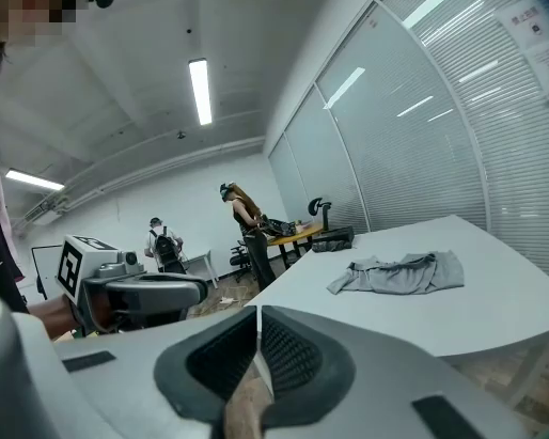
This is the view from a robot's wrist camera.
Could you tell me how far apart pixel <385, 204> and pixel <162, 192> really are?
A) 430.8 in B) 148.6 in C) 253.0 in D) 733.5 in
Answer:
B
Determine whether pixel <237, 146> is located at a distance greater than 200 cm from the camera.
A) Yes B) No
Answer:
A
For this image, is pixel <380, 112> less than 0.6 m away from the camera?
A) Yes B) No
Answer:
B
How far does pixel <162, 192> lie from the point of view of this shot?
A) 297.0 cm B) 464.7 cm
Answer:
A
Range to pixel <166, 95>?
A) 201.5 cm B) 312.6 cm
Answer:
A
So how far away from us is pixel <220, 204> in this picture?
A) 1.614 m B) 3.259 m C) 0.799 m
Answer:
B
